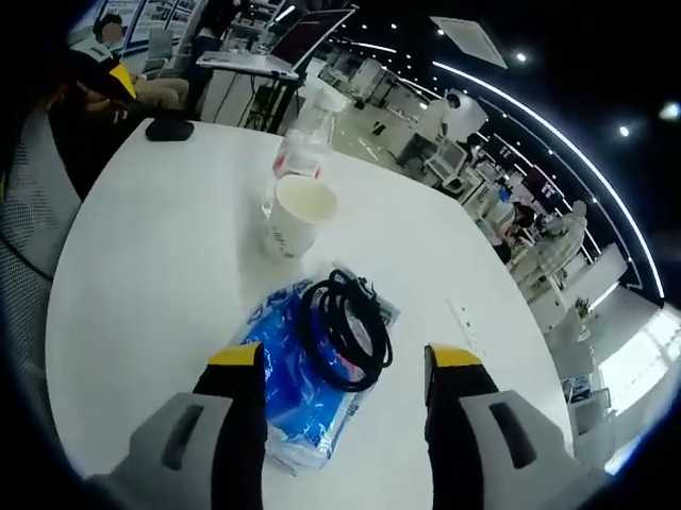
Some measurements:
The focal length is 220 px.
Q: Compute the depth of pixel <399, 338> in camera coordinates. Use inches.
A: ~11in
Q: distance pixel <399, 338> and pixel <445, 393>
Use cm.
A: ~23cm
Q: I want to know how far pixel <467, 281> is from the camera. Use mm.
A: ~371mm
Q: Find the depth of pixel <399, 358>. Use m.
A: ~0.26m
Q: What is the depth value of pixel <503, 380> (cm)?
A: ~20cm
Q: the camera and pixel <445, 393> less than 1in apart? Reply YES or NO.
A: NO
